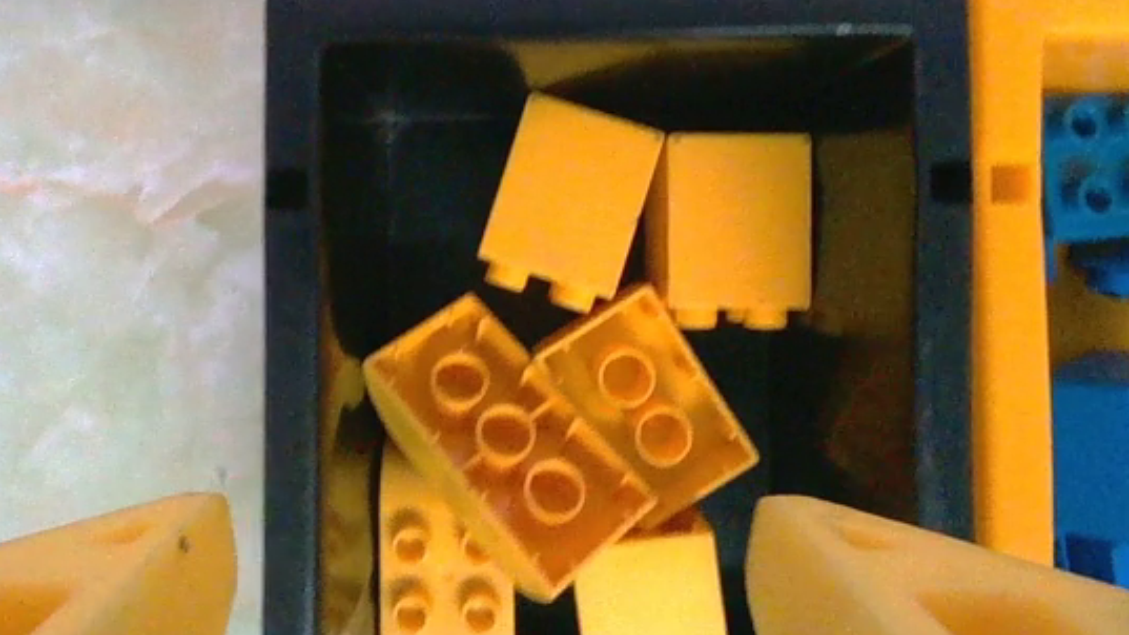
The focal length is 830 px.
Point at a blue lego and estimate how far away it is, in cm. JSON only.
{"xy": [1096, 133], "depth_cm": 17.5}
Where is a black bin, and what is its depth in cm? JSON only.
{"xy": [814, 47], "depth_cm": 14.5}
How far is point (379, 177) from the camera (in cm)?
21.2
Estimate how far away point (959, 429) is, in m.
0.137
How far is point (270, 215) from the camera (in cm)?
14.0
